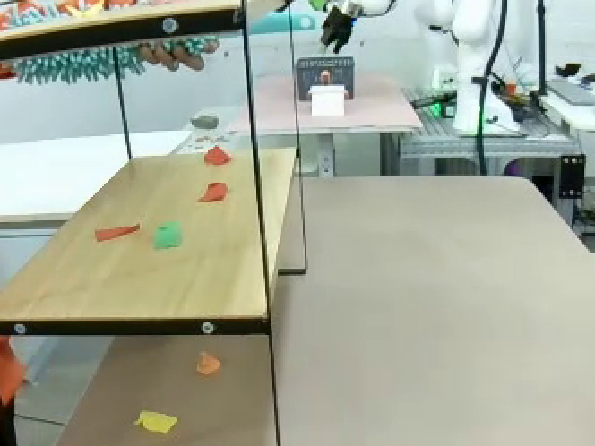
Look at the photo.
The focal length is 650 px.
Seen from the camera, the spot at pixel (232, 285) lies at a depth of 423 mm.
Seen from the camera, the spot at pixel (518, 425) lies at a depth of 521 mm.
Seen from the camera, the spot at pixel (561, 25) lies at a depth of 3512 mm.
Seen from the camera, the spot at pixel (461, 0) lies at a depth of 1961 mm.
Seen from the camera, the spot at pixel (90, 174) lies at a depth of 1306 mm.
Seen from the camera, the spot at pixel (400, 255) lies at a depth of 853 mm.
